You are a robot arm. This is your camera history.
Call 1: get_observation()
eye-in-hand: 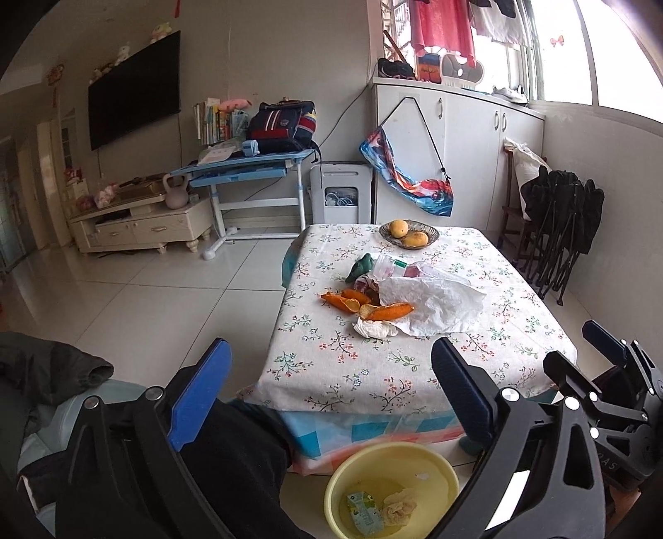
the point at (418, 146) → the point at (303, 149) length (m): 0.66
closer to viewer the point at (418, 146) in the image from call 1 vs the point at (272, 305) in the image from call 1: point at (272, 305) in the image from call 1
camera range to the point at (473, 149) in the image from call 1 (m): 1.26
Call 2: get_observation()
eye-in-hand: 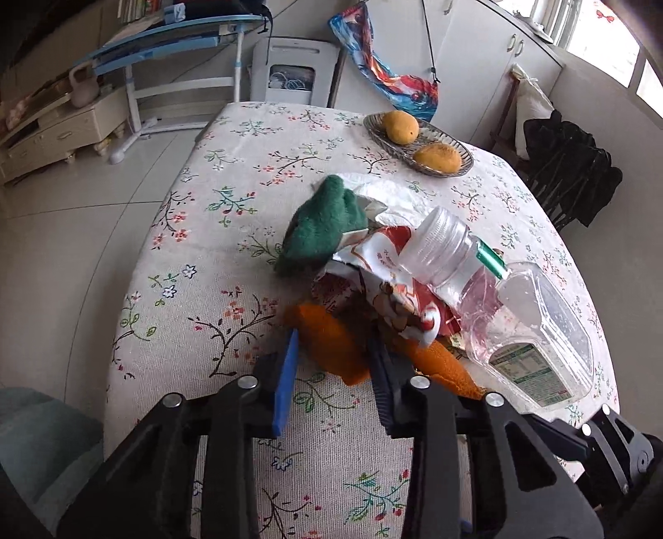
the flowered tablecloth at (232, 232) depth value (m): 0.16
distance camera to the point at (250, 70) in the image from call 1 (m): 1.26
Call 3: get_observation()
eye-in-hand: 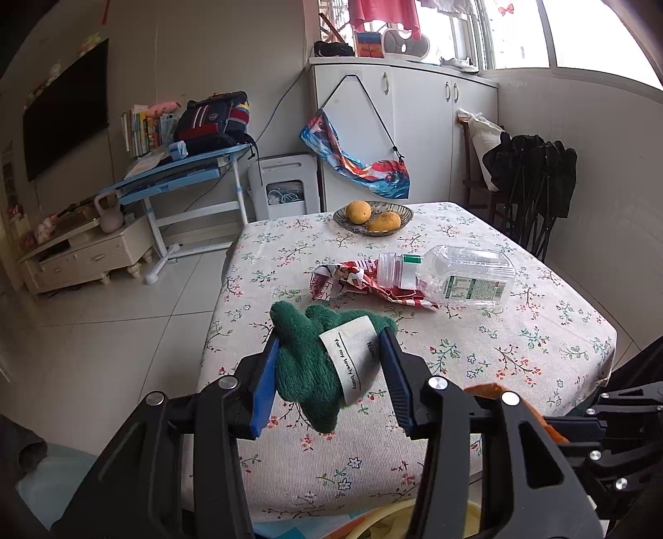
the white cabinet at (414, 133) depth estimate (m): 1.24
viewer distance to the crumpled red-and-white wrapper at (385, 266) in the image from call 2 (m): 0.12
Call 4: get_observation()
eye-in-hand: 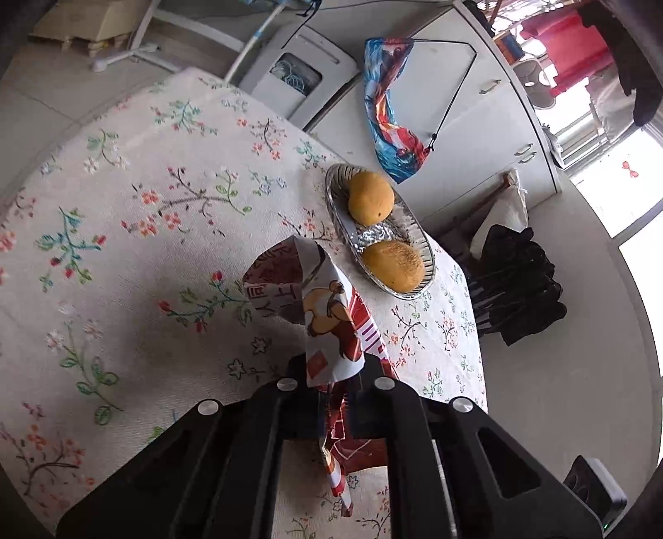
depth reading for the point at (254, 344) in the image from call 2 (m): 0.13
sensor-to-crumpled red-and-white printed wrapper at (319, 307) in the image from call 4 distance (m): 0.08
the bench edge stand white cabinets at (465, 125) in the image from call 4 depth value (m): 0.87
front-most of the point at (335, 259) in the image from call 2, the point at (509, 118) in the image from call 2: point at (335, 259) in the image from call 2
